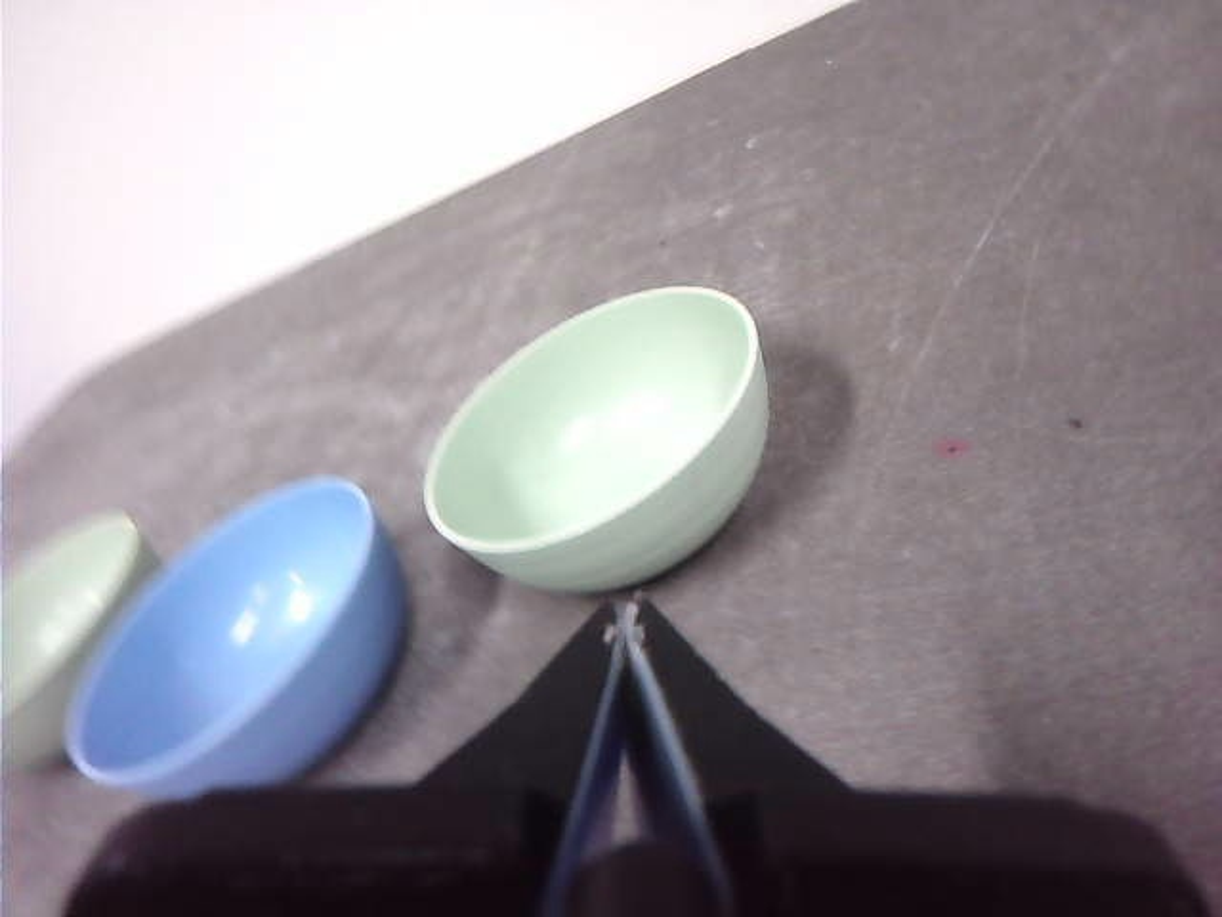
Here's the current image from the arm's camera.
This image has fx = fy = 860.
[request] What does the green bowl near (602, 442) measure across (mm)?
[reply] approx. 120 millimetres
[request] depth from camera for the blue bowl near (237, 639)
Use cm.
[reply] approx. 38.8 centimetres
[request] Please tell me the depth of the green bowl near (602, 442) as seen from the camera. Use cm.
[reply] approx. 37.8 centimetres
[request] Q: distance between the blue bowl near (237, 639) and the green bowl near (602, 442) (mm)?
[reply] approx. 186 millimetres
